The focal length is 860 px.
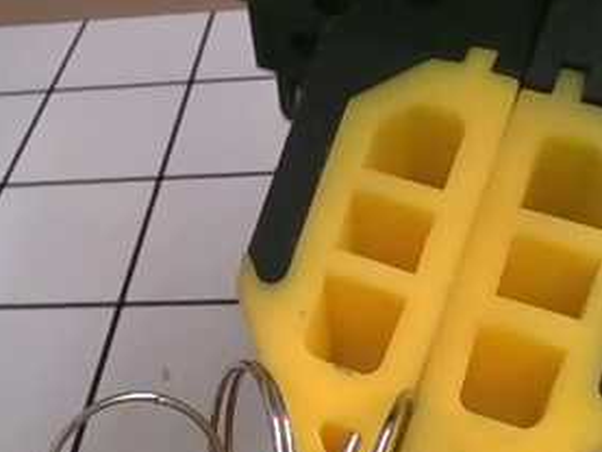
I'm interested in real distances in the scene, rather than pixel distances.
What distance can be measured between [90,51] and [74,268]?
22.8cm

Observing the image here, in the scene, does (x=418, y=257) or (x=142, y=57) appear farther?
(x=142, y=57)

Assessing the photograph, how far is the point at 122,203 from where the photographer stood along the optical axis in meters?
0.500

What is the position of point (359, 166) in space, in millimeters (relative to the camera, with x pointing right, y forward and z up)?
(7, 107, 7)

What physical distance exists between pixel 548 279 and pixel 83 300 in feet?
1.221

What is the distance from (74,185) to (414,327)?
1.458 ft

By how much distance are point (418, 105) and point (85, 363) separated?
33.8 cm

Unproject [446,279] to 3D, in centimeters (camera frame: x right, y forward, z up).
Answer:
(1.7, 10.1, -0.6)

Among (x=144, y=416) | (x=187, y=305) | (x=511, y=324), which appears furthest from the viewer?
(x=187, y=305)

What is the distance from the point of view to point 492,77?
4.25 inches

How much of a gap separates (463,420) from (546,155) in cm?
3.4

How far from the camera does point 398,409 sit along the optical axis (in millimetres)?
97

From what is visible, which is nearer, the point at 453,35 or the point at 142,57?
the point at 453,35

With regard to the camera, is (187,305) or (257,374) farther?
(187,305)

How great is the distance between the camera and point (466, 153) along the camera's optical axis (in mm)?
105

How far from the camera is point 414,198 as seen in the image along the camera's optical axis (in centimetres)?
10.5

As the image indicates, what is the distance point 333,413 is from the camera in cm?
10.0

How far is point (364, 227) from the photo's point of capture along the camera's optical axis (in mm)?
110

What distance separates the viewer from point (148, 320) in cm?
42.9

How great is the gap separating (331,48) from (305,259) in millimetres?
28

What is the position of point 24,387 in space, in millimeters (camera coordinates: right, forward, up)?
(-131, 408, -77)

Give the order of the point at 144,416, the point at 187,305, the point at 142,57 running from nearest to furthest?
1. the point at 144,416
2. the point at 187,305
3. the point at 142,57

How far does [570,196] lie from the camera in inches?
4.28
